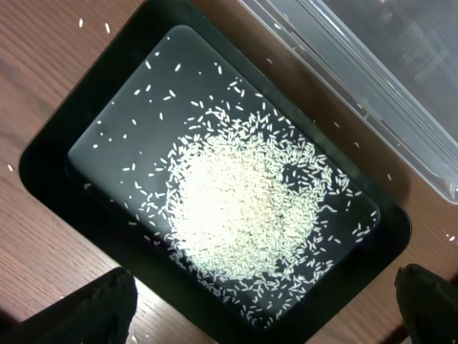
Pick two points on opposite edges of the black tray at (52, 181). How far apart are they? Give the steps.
True size ~ 27.9 cm
Edge pixels: (86, 74), (333, 315)
Size in the image = sqrt((333 - 86)**2 + (315 - 74)**2) = 345 px
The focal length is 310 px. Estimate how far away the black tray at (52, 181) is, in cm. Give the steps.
Distance = focal length * true size / size in the image = 310 * 27.9 / 345 = 25.1 cm
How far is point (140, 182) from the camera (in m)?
0.28
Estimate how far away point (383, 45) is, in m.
0.26
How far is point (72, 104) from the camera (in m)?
0.23
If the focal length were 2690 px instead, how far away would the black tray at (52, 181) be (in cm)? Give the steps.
Distance = focal length * true size / size in the image = 2690 * 27.9 / 345 = 217.5 cm
